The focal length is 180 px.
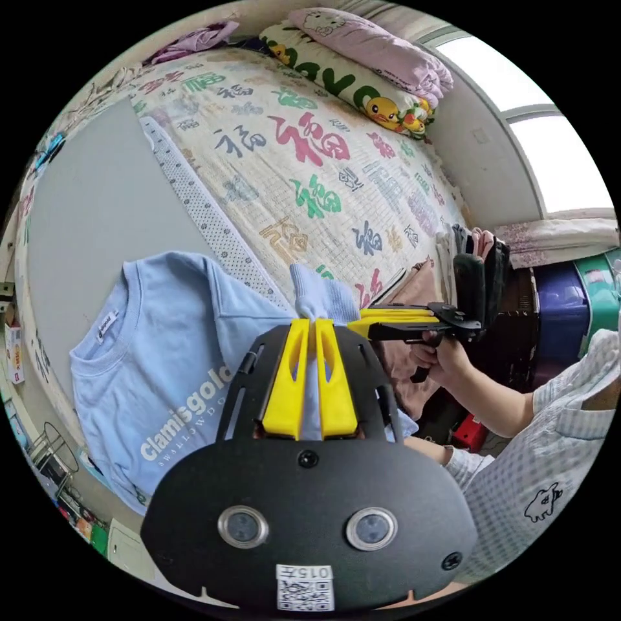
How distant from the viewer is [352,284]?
415mm

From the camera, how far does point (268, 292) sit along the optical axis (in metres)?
0.327

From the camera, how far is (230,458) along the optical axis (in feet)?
0.145

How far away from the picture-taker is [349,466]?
0.043 metres

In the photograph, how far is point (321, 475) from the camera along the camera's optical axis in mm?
41

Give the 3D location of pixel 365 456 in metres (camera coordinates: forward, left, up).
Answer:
(0.046, -0.016, -0.044)

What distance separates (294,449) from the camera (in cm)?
4.8

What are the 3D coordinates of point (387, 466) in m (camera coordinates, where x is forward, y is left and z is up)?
(0.042, -0.023, -0.047)

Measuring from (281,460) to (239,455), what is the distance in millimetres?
14

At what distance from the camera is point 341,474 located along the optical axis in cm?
4.1

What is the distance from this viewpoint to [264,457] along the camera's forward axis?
46mm

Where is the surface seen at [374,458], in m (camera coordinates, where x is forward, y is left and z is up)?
(0.045, -0.019, -0.045)

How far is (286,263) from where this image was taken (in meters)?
0.345
